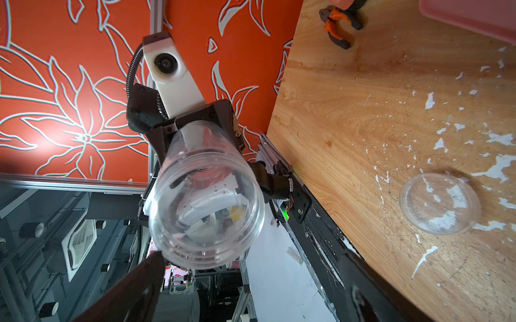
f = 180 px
tool tip to the pink tray at (461, 10), in tool frame
(A) 24 cm left; 14 cm up; 20 cm forward (B) 24 cm right; 14 cm up; 20 cm forward (C) 24 cm left; 14 cm down; 20 cm forward (D) 24 cm right; 14 cm down; 20 cm forward
B
